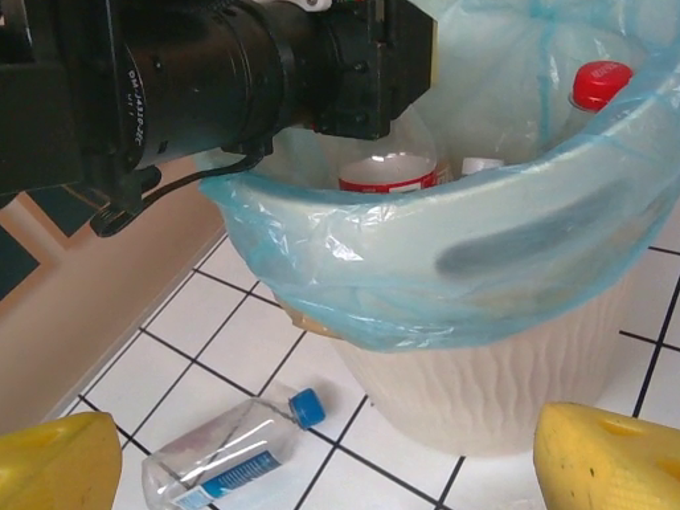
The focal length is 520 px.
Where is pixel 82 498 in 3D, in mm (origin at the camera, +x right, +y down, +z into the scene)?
(-40, 38, 79)

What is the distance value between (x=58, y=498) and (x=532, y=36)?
37.6 centimetres

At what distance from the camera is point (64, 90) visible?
0.141m

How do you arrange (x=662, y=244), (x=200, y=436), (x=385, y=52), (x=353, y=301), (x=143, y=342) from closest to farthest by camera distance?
(x=385, y=52) → (x=353, y=301) → (x=200, y=436) → (x=662, y=244) → (x=143, y=342)

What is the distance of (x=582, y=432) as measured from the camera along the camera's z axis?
0.080 meters

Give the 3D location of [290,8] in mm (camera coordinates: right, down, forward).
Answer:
(-20, -102, 212)

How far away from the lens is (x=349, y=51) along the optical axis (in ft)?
0.728

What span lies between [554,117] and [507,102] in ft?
0.131

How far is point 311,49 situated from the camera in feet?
0.699

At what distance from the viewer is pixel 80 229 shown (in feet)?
2.035

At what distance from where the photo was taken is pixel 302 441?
18.65 inches

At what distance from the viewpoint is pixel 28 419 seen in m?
0.622

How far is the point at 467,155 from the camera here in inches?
16.54

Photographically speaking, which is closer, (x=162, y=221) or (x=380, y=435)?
(x=380, y=435)

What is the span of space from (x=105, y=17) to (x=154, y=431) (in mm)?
470

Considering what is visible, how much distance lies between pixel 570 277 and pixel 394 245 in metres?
0.082

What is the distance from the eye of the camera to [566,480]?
8.4 centimetres

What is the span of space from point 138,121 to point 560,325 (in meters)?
0.225

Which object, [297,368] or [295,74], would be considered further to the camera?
[297,368]

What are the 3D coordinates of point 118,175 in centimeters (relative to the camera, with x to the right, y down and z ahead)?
(-7.3, -2.6, 16.8)

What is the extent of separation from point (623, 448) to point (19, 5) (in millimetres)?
170

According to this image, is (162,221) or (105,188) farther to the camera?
(162,221)

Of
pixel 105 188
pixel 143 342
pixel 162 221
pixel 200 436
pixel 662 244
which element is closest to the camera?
pixel 105 188
